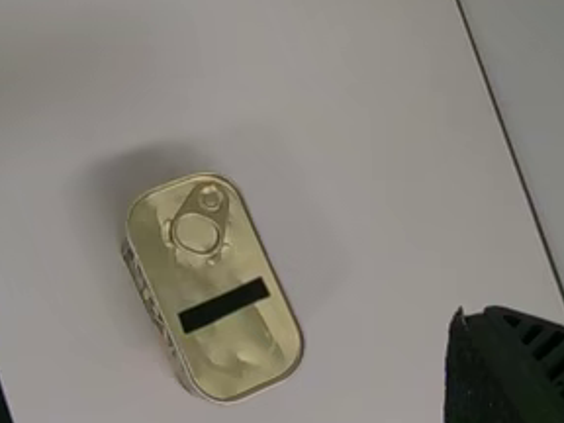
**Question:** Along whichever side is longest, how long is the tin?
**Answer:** 101 millimeters

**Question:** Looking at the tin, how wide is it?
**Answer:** 59 millimeters

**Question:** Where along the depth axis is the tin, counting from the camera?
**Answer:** 341 millimeters

